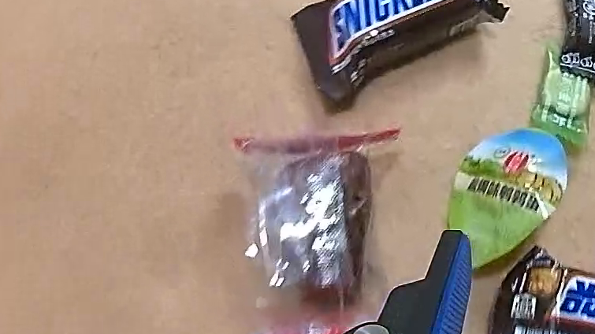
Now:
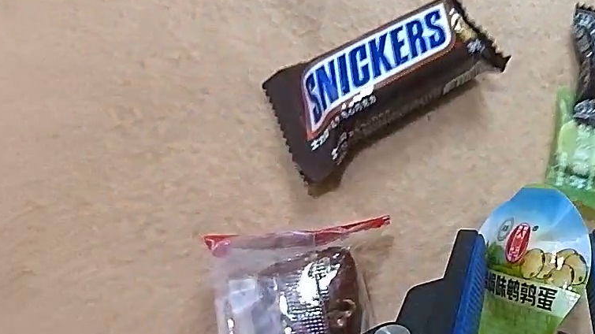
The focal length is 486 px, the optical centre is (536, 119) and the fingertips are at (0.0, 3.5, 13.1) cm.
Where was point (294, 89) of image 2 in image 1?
[321, 21]
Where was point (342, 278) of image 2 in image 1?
[353, 177]
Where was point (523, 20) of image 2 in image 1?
out of view
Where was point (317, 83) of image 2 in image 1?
[343, 16]
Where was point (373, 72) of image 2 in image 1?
[392, 10]
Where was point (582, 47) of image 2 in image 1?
[571, 8]
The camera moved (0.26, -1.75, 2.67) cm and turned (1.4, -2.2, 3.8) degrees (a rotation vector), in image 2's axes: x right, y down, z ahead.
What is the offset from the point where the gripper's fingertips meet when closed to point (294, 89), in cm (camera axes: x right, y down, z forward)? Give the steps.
Match in image 1: (321, 21)
Lens distortion: large, but it has little effect on this depth
Corrected for the turn = (321, 21) rotated by (-1.4, 2.2, -3.8) degrees = (338, 48)
Shift in x = 338 − 294 = 44 px
Pixels from centre = 338 − 536 = -198 px
Depth = (focal length × move right − pixels from centre × move ahead) / shift = (486 × 0.26 − (-198) × 2.67) / 44 = (126.36 − (-528.66)) / 44 = 655.02 / 44 = 14.9 cm
Right of the camera ≈ -8.1 cm
Down from the camera ≈ -1.0 cm
From the fingertips = (right, down, depth) − fingertips = (-8.1, -1.0, 14.9) − (0.0, 3.5, 13.1) = (-8.1, -4.5, 1.8) cm
Between the fingers? no
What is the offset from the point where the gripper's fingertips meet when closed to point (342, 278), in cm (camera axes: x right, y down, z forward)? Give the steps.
Match in image 1: (353, 177)
Lens distortion: too large to triangulate
Estimated depth ≈ 11.1 cm
Right of the camera ≈ -4.9 cm
Down from the camera ≈ 4.0 cm
From the fingertips = (right, down, depth) − fingertips = (-4.9, 4.0, 11.1) − (0.0, 3.5, 13.1) = (-4.9, 0.5, -2.0) cm
Between the fingers? maybe
